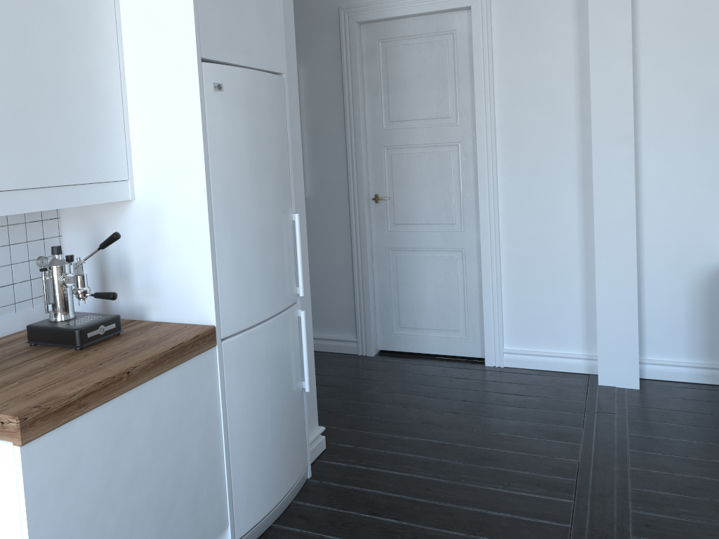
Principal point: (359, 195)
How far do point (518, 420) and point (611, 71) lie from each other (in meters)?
2.00

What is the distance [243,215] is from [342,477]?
134cm

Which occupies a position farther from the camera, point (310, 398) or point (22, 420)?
point (310, 398)

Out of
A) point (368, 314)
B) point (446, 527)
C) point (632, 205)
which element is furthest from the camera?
point (368, 314)

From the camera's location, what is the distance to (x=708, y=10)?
136 inches

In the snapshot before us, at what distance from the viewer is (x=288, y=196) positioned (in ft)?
8.74

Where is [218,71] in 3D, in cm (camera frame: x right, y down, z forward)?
(-50, -44, 221)

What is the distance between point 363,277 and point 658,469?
220cm

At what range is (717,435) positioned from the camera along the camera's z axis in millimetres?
2995

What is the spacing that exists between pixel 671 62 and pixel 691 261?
1.16m

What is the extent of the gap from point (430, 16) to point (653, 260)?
82.0 inches

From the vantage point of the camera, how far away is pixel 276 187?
8.35 feet

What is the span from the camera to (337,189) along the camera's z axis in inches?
175

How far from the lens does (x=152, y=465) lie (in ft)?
6.15

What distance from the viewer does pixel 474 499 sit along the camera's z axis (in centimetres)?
256

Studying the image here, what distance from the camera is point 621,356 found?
361 cm

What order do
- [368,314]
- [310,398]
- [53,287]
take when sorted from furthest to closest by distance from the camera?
[368,314] → [310,398] → [53,287]

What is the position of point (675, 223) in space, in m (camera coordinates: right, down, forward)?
(1.85, 0.16, 3.62)

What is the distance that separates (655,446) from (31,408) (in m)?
2.70

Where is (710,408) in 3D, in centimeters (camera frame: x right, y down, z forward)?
(187, 113, 330)

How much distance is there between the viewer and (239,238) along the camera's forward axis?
229 cm

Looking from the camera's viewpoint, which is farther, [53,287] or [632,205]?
[632,205]

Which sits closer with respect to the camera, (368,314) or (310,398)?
(310,398)
